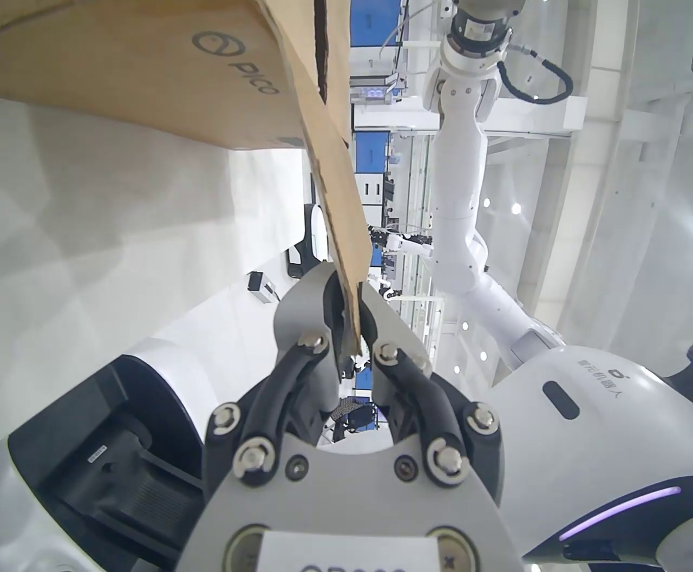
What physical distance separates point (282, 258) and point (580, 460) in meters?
2.255

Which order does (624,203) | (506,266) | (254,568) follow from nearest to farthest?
1. (254,568)
2. (624,203)
3. (506,266)

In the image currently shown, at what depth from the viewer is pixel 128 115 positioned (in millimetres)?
178

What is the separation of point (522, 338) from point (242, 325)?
1.445 metres

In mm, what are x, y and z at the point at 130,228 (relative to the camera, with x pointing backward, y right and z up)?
(-207, -186, 47)

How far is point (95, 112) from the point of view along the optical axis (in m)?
0.166

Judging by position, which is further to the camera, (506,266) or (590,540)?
(506,266)

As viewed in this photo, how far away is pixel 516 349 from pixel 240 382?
4.949 ft

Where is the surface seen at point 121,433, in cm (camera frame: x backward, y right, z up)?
(-55.9, -53.9, -34.1)

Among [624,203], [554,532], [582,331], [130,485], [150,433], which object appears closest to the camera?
[554,532]

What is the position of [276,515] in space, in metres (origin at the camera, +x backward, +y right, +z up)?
(-0.052, -0.016, -0.049)

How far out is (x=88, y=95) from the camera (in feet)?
0.453

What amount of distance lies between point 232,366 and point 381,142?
21.878 ft

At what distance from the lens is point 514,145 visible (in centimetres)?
607.9

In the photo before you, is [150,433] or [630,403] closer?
[630,403]

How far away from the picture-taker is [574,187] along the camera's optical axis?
4.717 meters

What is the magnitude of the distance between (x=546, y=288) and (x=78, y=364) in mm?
6778

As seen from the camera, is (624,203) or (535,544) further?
(624,203)

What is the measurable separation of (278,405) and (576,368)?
18.19 inches

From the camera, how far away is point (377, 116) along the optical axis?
605.9cm

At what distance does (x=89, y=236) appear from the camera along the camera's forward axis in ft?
0.571

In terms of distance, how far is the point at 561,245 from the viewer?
509.6 centimetres

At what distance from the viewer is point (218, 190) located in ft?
1.087
